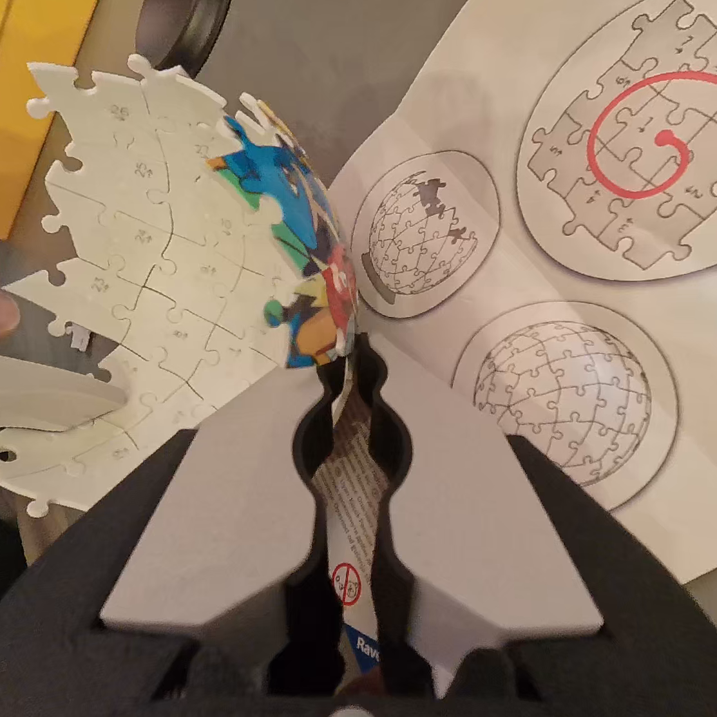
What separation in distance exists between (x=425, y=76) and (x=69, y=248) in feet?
0.993

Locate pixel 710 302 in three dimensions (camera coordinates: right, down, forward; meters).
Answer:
(0.067, -0.010, 0.102)

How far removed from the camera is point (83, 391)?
16.8 cm

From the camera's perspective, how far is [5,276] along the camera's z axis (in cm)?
48.1

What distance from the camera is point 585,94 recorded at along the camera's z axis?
127 millimetres

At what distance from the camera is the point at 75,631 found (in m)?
0.060

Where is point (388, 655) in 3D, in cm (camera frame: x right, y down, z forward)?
(0.8, 8.0, 13.5)

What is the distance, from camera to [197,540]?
7.3 centimetres

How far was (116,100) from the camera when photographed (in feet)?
0.499

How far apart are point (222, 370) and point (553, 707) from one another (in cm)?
14.8

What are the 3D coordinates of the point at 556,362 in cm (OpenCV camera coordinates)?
(4.5, 0.1, 12.0)

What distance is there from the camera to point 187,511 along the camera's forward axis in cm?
7.7

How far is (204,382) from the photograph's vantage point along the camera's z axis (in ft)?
0.596

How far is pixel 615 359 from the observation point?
111mm
